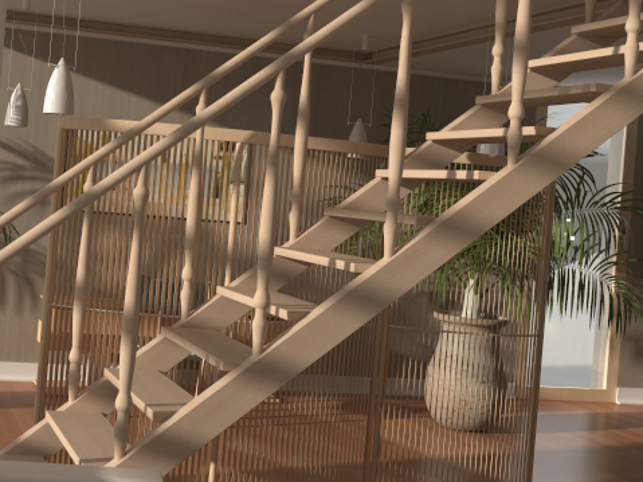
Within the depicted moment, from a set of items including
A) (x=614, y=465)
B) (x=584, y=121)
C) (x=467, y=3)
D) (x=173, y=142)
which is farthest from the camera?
(x=614, y=465)

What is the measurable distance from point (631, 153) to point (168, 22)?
393cm

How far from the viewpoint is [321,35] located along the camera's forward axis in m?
3.79

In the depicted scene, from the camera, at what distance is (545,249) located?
5.44 m

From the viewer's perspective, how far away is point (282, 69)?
3750mm

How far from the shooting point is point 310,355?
382 cm

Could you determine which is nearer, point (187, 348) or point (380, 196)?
point (187, 348)

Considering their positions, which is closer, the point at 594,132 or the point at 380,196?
the point at 594,132

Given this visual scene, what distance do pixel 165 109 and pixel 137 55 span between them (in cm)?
370

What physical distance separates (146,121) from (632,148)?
19.4 ft

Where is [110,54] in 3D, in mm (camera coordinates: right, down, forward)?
(-1447, -1284, 8052)

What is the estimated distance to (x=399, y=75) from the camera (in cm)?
390

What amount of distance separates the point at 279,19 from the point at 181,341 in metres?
3.50

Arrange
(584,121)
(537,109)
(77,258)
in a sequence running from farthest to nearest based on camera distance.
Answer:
1. (537,109)
2. (77,258)
3. (584,121)

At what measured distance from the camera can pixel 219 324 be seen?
4.68m

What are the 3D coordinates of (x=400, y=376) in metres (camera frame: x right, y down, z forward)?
(0.58, 1.00, 8.97)

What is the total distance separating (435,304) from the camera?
9043 millimetres

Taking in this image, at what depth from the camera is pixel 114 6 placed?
7.21 meters

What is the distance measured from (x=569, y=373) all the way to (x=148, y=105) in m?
3.90

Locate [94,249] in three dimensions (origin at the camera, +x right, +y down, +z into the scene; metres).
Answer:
(-0.93, 0.03, 4.81)

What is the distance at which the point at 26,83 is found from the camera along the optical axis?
7863mm

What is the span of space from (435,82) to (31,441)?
5256 mm
